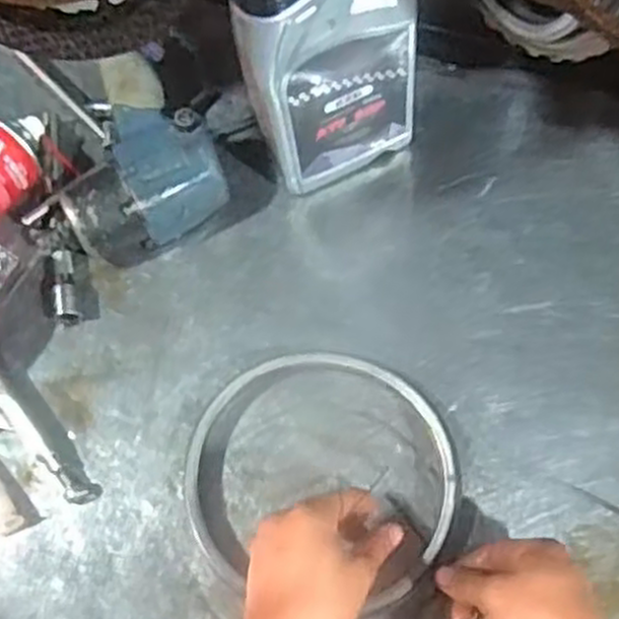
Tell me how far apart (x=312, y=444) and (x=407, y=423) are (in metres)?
0.075

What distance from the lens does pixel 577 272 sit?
0.649m

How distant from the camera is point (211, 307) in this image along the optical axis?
66.0 centimetres

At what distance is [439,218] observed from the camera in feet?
2.216

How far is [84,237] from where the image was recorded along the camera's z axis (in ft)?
2.096

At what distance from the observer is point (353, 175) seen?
0.697m

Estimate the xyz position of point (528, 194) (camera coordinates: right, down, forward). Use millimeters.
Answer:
(178, -92, 672)

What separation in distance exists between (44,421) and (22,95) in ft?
0.964

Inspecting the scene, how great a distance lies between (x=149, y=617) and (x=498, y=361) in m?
0.326

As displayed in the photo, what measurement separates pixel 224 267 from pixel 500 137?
0.254m

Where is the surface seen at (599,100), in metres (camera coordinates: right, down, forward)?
(0.243, -0.172, 0.698)

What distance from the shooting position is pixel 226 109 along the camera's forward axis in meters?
0.730

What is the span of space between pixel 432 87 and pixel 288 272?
0.203 metres

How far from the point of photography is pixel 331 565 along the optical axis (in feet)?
1.582

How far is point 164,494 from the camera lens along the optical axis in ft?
1.988

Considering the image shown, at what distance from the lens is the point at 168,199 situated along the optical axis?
0.629m

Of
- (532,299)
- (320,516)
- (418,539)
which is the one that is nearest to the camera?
(320,516)

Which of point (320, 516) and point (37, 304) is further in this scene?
point (37, 304)

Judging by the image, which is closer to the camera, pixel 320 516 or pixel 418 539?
pixel 320 516

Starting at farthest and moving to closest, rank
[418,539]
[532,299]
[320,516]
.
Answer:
[532,299] → [418,539] → [320,516]

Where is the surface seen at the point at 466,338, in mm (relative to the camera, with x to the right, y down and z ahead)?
(124, 24, 639)

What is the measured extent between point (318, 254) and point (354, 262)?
0.031 m

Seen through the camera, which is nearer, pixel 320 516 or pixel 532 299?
pixel 320 516
